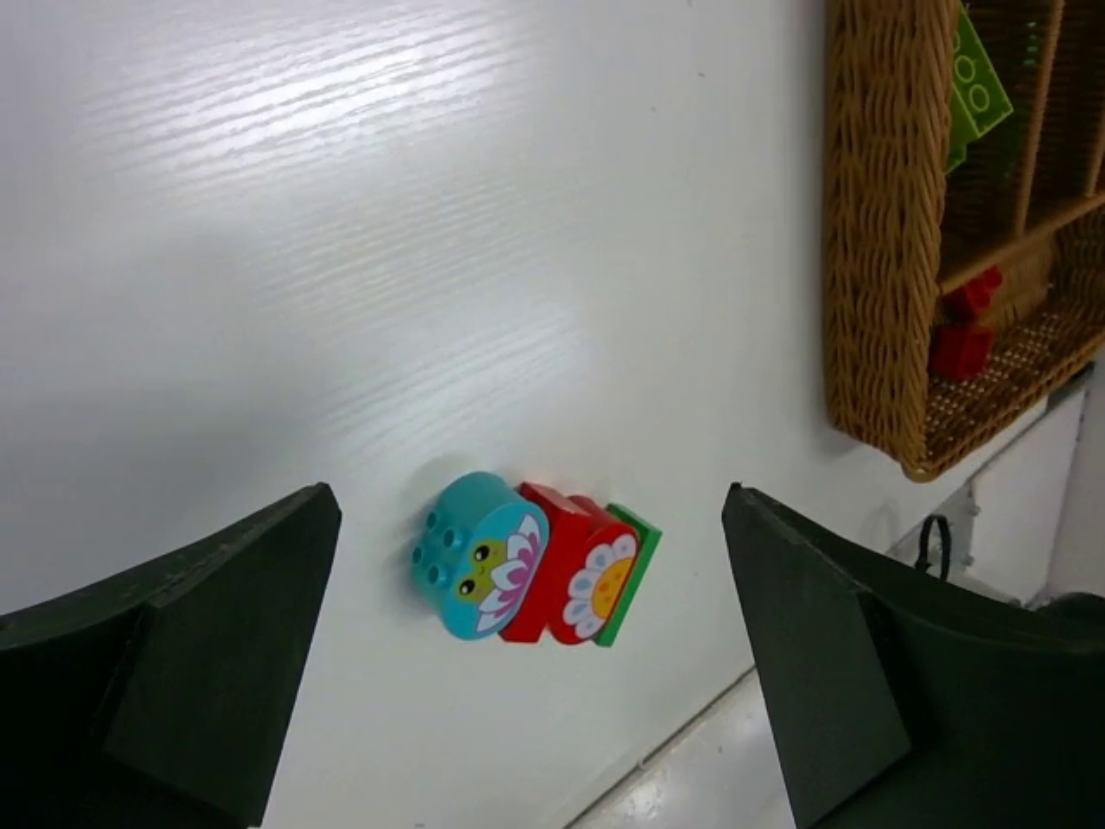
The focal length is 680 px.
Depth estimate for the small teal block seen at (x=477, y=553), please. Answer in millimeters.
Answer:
265 millimeters
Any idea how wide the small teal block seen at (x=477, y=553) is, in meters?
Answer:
0.049 meters
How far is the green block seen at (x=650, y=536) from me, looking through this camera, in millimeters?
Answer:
322 millimeters
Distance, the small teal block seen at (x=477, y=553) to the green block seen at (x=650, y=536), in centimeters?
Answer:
9.4 centimeters
